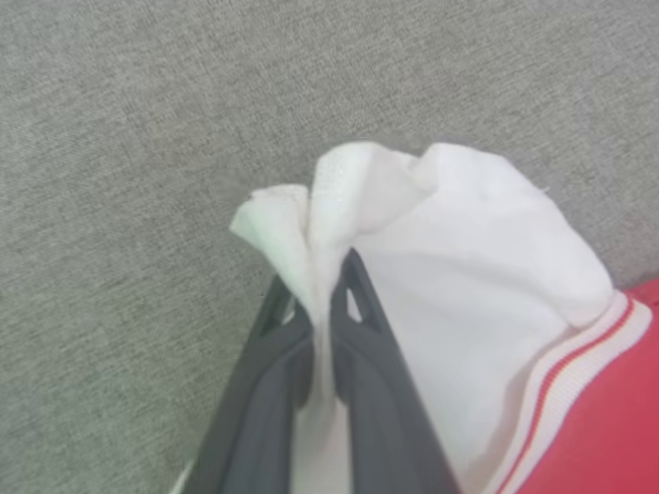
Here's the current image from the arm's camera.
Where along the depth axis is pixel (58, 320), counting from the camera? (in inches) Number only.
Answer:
5.4
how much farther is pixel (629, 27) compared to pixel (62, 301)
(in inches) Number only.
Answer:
1.3
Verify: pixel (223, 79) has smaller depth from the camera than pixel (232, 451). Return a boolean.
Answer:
false
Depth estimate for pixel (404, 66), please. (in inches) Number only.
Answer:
6.2
